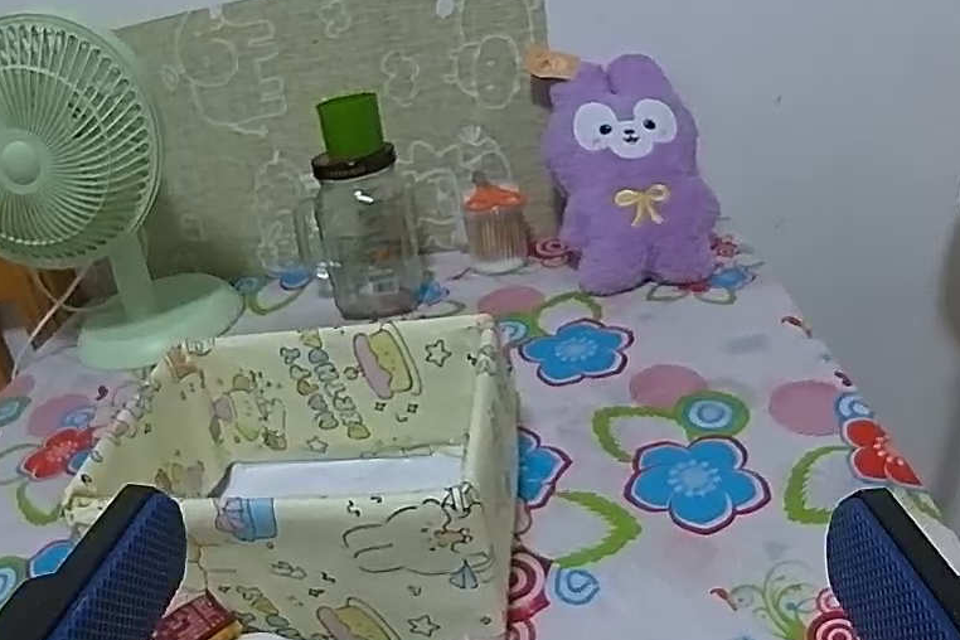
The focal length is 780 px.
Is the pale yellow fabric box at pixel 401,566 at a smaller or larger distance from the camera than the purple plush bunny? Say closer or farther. closer
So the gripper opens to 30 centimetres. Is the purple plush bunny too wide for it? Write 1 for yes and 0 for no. 0
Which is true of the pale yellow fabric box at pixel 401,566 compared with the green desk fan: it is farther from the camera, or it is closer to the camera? closer
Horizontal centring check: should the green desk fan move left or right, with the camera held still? right
